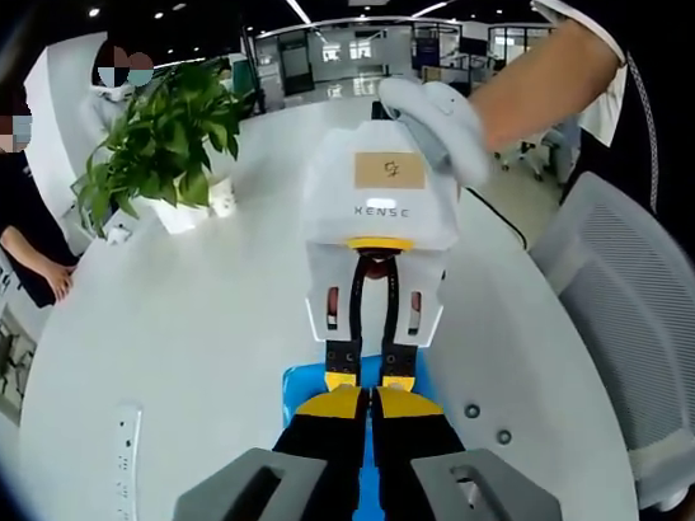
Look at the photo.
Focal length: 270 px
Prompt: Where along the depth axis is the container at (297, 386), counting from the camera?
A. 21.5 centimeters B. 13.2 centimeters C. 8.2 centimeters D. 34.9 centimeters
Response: A. 21.5 centimeters

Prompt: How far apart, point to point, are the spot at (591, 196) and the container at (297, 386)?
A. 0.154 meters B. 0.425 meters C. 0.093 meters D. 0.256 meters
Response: B. 0.425 meters

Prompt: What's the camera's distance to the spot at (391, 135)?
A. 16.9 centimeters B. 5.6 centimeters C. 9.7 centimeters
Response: C. 9.7 centimeters

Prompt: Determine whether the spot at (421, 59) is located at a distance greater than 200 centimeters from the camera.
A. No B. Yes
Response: B. Yes

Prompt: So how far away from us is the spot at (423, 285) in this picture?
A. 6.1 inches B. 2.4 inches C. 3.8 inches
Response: A. 6.1 inches

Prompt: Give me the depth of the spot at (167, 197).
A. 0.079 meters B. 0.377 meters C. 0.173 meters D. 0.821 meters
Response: B. 0.377 meters

